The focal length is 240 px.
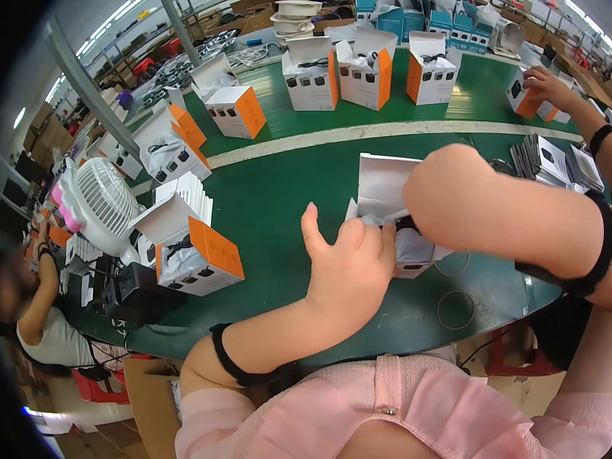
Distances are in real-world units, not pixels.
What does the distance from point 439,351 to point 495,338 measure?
1.879 feet

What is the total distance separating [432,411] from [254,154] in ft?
1.685

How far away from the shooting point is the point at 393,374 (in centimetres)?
21.0

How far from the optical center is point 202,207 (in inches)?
16.05

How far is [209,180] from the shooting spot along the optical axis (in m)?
0.479

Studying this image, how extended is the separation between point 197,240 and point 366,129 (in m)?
0.377

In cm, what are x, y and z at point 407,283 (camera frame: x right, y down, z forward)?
(16.5, 8.9, 35.3)

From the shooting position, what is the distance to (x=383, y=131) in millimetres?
432

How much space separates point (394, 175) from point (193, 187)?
334 mm

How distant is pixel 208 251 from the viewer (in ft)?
0.934

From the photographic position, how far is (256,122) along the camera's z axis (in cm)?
48.6

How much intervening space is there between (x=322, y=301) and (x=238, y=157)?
38.8cm

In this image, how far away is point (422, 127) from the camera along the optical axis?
16.54 inches

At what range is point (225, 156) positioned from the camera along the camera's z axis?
490mm

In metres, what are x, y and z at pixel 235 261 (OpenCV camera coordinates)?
(-0.113, 0.050, 0.363)

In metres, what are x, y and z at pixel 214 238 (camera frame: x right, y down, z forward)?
(-0.131, 0.012, 0.318)

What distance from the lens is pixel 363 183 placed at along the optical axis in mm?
241
